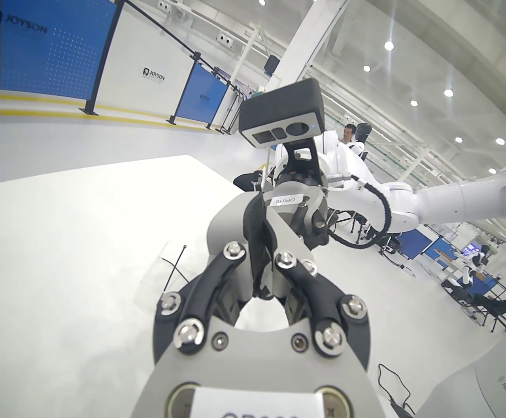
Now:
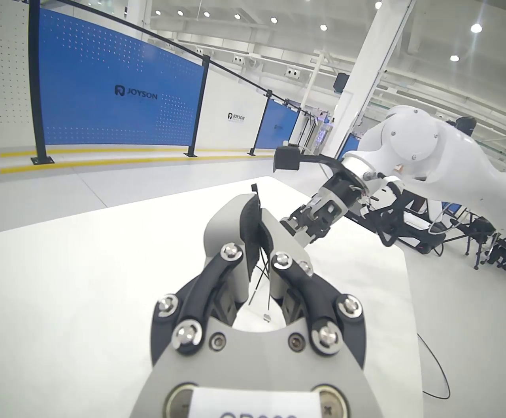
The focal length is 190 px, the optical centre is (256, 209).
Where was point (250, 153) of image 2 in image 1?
[170, 121]
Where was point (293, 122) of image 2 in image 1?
[221, 95]
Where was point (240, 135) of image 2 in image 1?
[157, 97]
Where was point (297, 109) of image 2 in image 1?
[226, 82]
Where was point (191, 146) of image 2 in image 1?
[91, 101]
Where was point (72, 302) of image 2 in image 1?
out of view
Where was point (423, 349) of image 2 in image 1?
hidden
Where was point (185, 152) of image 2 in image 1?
[82, 108]
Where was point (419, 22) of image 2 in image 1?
[347, 25]
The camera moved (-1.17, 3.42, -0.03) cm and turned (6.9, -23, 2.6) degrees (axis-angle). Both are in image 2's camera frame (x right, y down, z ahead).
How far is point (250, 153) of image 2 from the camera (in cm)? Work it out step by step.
In image 1: (170, 121)
Lens distortion: small
Without the rotation = (170, 121) rotated by (-6.9, 23, -2.6) degrees = (250, 156)
Parallax in y = 156 - 153 = 3 px, too small to triangulate
Depth ~ 359.4 cm
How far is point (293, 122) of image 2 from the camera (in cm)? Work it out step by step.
In image 1: (221, 95)
Lens distortion: small
Without the rotation = (221, 95) rotated by (-6.9, 23, -2.6) degrees = (294, 124)
Parallax in y = 124 - 122 = 2 px, too small to triangulate
Depth ~ 407.9 cm
